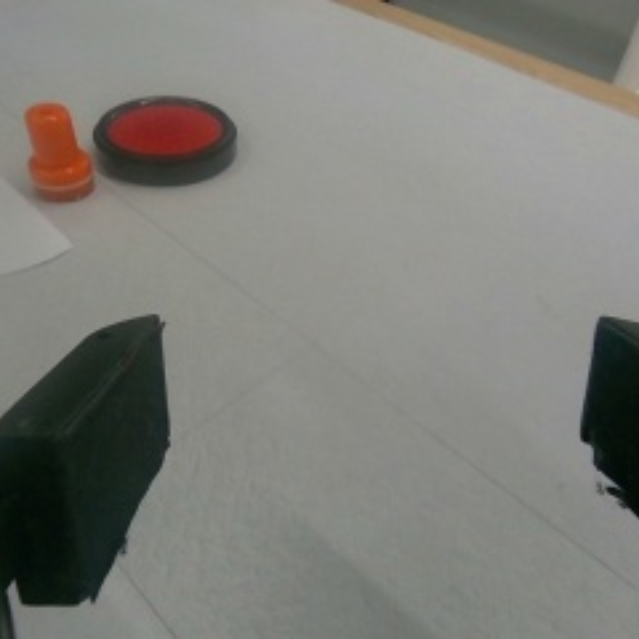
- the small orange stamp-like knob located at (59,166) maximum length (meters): 0.040
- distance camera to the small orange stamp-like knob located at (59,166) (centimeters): 25.0
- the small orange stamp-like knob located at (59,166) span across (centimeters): 1.9
